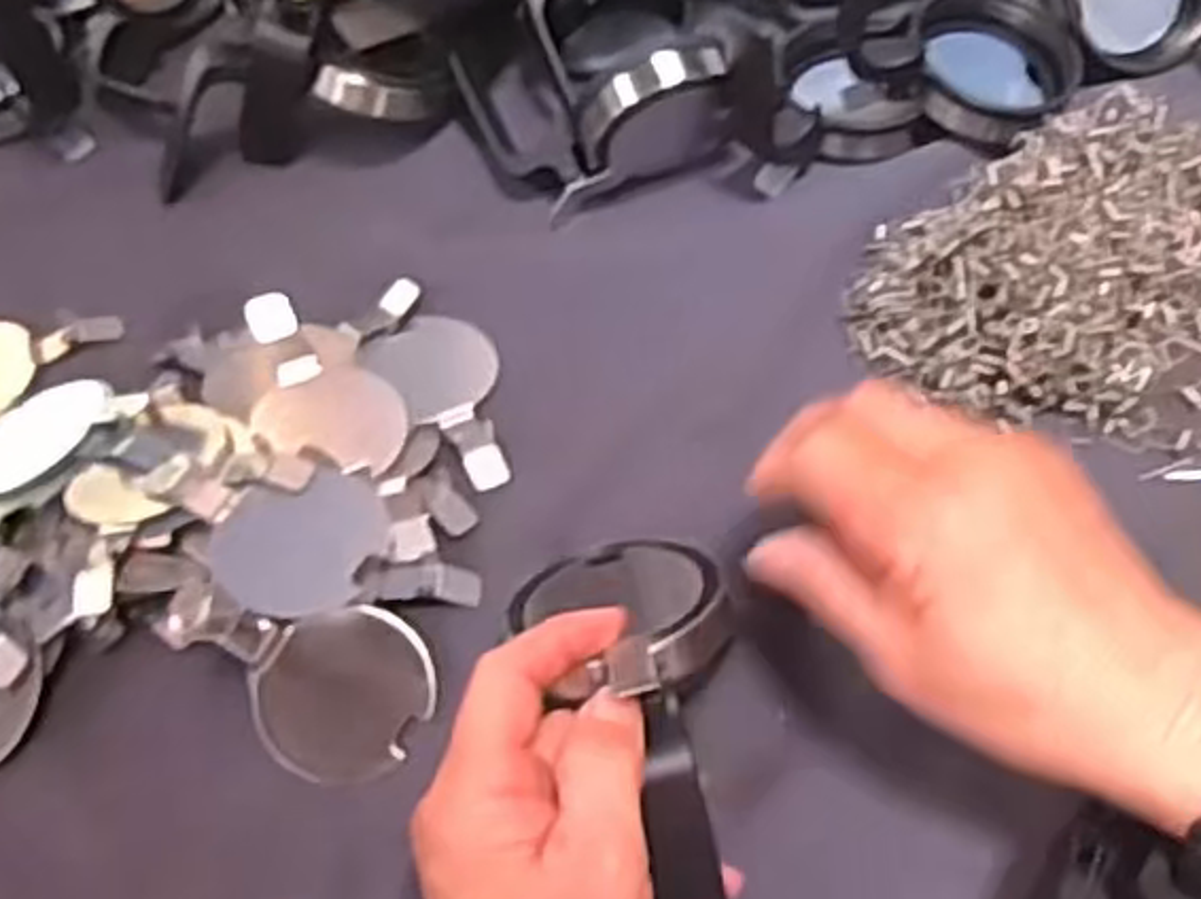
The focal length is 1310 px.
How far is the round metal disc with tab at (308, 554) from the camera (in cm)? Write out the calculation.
Endpoints: (206, 547), (386, 546)
True span ≈ 6.0 cm
Span in the image = √((386 − 206)² + (547 − 546)²) = 180 px
Distance = focal length × true span ÷ span in the image = 1310 × 6.0 ÷ 180 = 43.7 cm
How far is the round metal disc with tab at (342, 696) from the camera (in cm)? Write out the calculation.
Endpoints: (248, 695), (438, 695)
True span ≈ 6.2 cm
Span in the image = 438 − 248 = 190 px
Distance = focal length × true span ÷ span in the image = 1310 × 6.2 ÷ 190 = 42.7 cm
